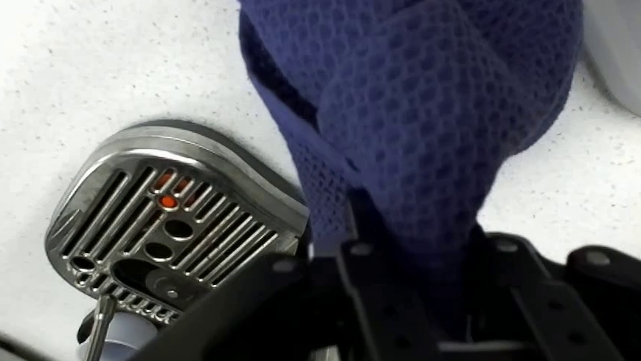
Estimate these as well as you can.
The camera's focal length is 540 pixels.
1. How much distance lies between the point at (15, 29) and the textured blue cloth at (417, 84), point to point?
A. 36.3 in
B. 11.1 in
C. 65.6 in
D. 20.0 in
B.
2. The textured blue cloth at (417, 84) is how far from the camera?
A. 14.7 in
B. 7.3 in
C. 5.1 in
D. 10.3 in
C.
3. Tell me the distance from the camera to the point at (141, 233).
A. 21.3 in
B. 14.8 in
B.
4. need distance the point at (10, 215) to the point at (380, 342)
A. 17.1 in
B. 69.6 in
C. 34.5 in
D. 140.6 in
A.
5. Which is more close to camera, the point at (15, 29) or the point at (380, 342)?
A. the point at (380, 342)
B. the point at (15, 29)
A.
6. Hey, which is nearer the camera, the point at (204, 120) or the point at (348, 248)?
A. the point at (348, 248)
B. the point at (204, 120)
A.
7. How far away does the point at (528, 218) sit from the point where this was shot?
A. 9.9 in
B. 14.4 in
B.
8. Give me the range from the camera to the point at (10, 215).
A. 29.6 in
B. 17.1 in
B.
